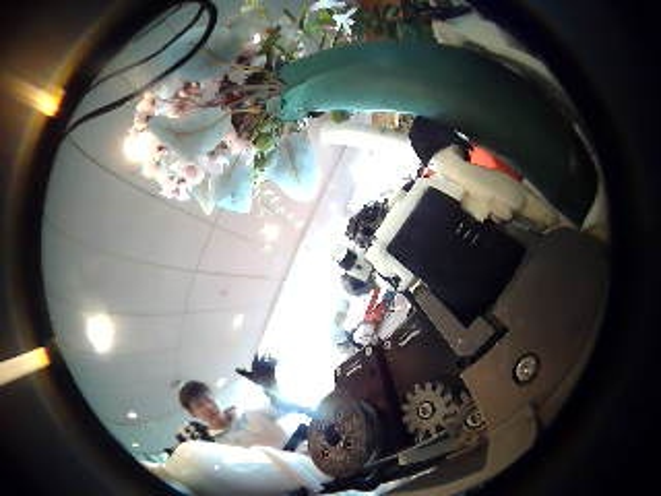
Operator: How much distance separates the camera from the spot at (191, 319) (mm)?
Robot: 1513 millimetres
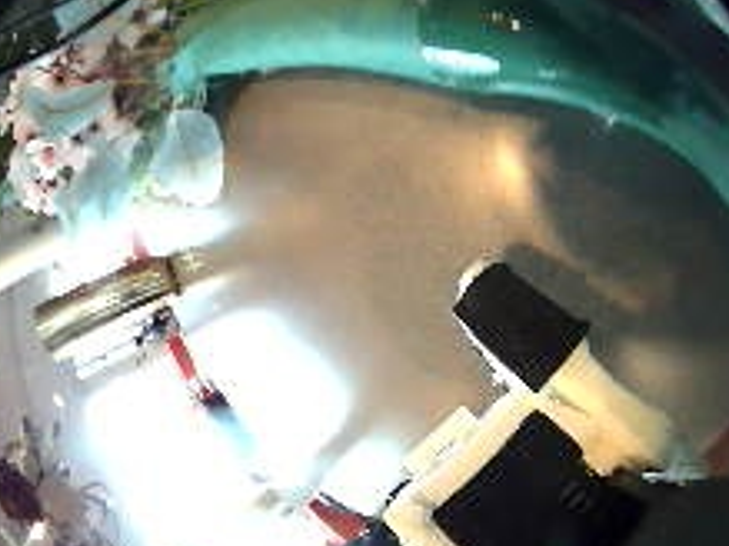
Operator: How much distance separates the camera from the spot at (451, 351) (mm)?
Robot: 96 millimetres
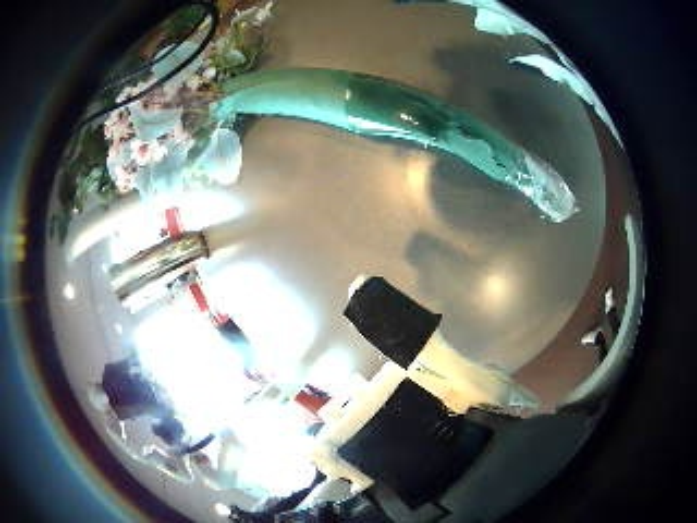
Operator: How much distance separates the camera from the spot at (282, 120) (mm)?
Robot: 116 millimetres
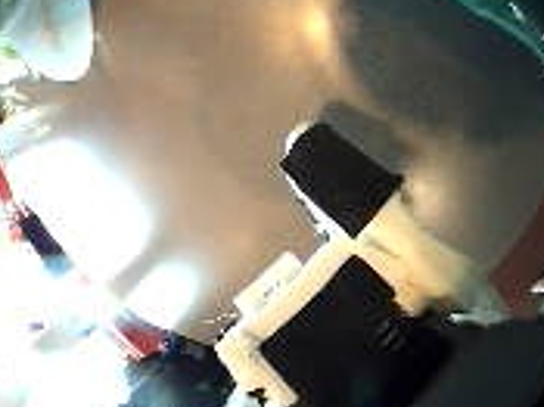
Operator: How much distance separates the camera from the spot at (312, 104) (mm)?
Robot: 83 millimetres
